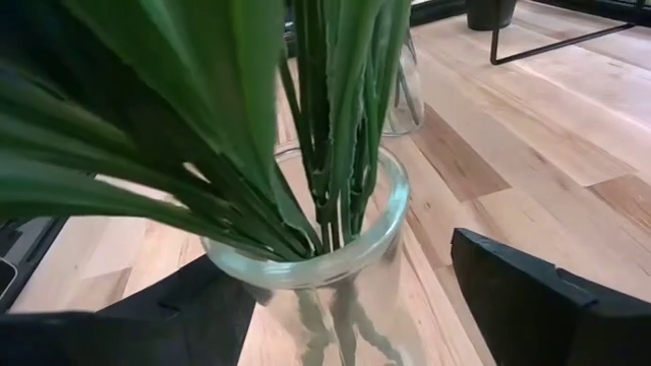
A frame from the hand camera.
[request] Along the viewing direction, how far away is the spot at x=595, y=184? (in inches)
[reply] Estimated at 9.4 in.
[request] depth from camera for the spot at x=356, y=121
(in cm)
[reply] Somewhere near 6.1 cm.
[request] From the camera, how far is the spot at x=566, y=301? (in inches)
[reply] It's roughly 2.4 in from the lens.
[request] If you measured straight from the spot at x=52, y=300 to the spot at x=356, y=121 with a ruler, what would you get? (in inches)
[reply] The distance is about 12.2 in.
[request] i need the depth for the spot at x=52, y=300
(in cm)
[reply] 25.1 cm or so.
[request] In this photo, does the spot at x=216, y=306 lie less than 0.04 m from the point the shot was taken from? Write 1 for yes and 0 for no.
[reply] 0
